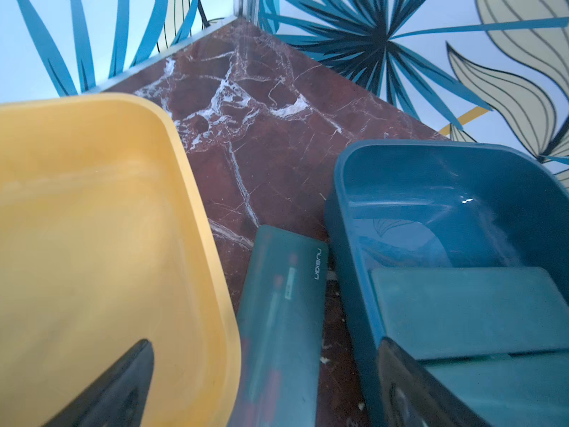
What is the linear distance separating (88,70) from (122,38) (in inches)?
2.45

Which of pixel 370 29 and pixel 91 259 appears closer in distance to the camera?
pixel 91 259

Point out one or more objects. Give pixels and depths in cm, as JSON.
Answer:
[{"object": "green pencil case", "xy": [277, 314], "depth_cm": 19.0}]

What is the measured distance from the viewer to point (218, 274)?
5.66 inches

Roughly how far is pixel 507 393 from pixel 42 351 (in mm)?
347

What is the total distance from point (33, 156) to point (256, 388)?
0.815ft

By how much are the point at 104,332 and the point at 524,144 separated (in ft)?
1.96

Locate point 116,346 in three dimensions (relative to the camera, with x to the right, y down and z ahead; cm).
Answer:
(-12.6, 9.3, 16.8)

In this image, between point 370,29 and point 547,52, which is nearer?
point 547,52

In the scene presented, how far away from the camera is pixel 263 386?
0.546 ft

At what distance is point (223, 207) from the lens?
24.7 centimetres

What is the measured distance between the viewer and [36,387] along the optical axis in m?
0.15

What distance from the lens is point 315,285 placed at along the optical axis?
0.21 meters

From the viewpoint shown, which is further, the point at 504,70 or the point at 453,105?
the point at 453,105

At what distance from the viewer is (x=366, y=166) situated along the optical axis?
25.2 centimetres

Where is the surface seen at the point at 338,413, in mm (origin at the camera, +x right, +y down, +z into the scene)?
(41, 146, 192)

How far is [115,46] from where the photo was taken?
0.30m

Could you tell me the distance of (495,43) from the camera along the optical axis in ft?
1.15
